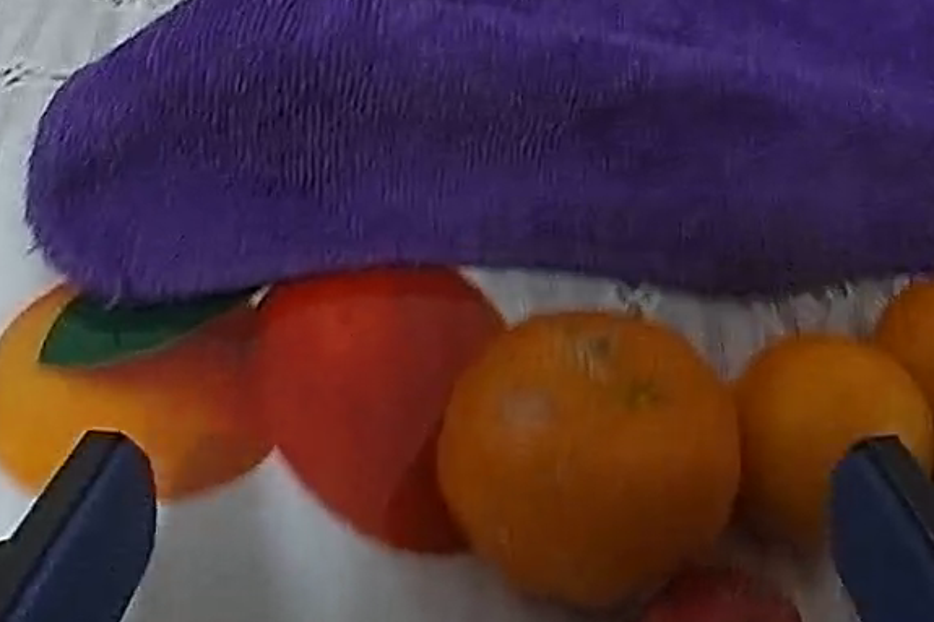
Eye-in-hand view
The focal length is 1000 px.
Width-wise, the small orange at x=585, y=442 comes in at 4cm.
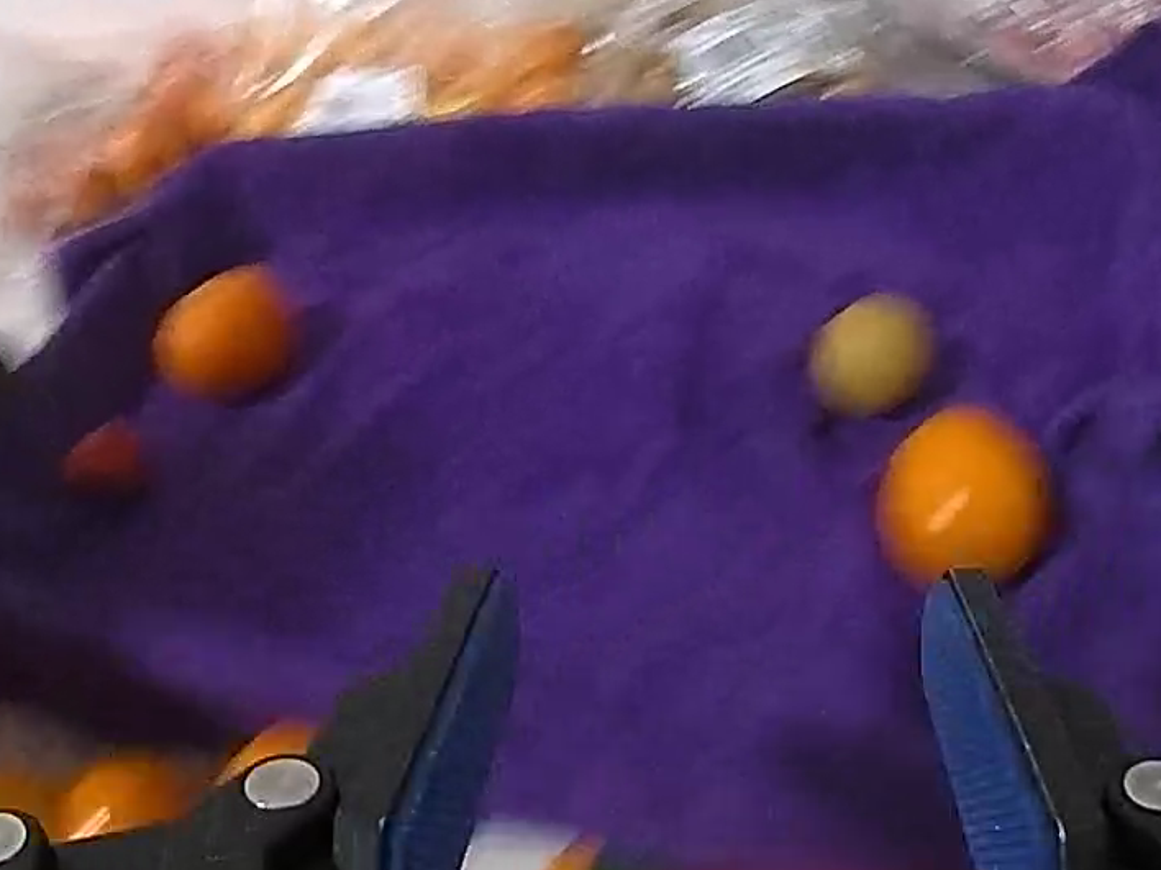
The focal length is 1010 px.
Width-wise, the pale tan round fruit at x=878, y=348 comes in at 3cm.
